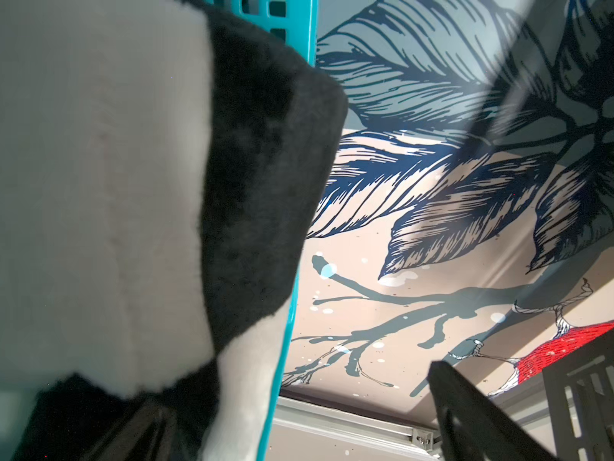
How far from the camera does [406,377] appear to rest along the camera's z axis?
45.0 cm

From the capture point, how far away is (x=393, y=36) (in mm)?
150

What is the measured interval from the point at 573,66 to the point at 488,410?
0.619ft

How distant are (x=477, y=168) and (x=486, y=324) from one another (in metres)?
0.223

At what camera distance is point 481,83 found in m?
0.159

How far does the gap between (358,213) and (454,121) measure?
0.330ft

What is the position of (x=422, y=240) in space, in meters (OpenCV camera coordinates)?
(0.113, 0.009, 0.252)

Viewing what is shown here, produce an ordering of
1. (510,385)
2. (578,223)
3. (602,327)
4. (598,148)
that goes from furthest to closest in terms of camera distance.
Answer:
(510,385)
(602,327)
(578,223)
(598,148)

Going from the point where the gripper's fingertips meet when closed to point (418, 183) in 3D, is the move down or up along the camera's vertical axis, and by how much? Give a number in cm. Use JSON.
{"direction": "up", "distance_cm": 8.6}

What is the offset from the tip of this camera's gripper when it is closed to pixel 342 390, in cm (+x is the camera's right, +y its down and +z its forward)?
(7.2, 25.5, 43.3)

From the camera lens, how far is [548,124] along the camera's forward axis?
0.169 meters

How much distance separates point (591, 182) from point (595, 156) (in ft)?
0.072

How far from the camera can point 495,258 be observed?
0.832ft

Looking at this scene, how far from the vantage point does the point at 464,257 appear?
25.9cm

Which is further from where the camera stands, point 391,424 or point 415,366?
point 391,424

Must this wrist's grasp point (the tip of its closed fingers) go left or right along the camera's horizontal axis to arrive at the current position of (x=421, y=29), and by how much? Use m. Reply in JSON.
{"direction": "right", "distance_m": 0.065}

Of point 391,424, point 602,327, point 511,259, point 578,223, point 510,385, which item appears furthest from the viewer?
point 391,424

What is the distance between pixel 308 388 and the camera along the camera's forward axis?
550mm

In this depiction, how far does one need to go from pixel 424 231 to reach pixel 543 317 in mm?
197

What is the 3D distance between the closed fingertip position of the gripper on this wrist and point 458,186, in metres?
0.185

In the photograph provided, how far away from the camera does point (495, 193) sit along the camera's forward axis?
0.681 feet

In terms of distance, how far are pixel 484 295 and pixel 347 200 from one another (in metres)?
0.199

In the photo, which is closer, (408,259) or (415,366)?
(408,259)

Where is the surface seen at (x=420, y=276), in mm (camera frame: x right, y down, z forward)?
(126, 48, 286)

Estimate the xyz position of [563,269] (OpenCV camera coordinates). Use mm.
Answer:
(249, 35, 248)

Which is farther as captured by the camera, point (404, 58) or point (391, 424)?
point (391, 424)

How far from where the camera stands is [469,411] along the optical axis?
7.3 cm
